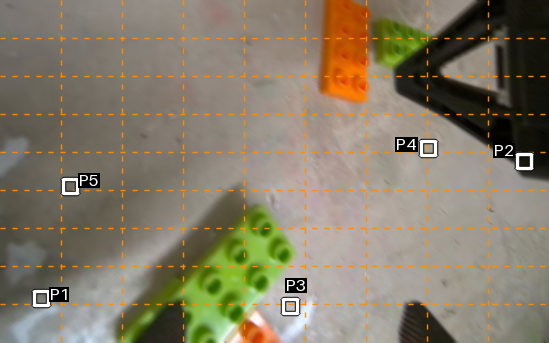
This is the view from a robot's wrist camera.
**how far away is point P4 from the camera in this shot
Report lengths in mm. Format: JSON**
{"value_mm": 264}

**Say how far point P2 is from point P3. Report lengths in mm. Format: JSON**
{"value_mm": 141}

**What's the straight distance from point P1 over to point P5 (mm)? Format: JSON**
{"value_mm": 42}

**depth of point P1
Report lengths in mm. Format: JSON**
{"value_mm": 148}

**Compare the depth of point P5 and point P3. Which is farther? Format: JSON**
{"value": "point P3"}

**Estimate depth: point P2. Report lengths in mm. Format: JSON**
{"value_mm": 105}

